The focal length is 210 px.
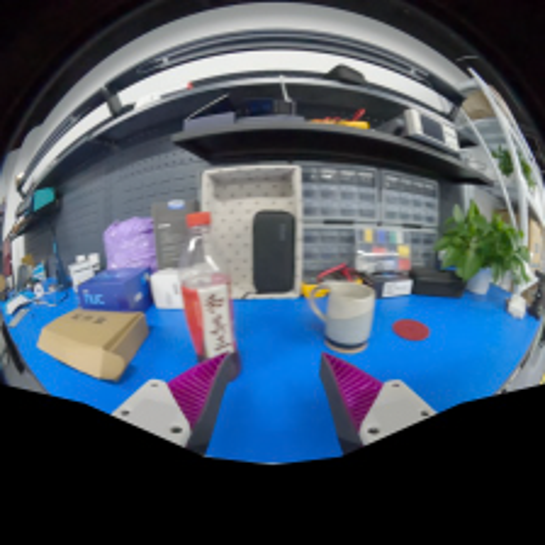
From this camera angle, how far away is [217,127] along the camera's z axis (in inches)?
16.37

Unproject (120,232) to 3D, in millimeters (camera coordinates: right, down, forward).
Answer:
(-483, -122, 531)

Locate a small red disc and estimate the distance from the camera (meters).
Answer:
(409, 329), 0.366 meters

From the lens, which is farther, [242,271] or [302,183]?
[242,271]

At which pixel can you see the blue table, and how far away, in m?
(293, 402), 0.232 m

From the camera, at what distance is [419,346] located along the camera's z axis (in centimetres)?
30.7

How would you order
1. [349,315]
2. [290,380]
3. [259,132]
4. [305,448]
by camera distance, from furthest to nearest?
[259,132]
[349,315]
[290,380]
[305,448]

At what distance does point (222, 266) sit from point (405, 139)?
22.77 inches

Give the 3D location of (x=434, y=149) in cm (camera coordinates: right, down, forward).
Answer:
(49.7, -37.7, 42.0)

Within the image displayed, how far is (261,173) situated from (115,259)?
0.529 meters

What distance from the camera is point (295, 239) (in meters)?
0.539

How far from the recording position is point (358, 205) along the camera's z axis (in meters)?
0.596

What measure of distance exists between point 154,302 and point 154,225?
22.5 cm

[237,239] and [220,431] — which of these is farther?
[237,239]

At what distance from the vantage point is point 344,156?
0.672 m

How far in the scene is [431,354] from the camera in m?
0.278

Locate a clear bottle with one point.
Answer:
(210, 310)

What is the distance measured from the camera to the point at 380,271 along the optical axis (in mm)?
585

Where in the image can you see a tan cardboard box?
(93, 344)

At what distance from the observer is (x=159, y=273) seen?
1.702 feet

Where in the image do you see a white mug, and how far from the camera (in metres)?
[349, 315], 0.308 metres

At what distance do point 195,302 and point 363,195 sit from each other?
57.6cm

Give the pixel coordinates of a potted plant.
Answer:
(482, 244)
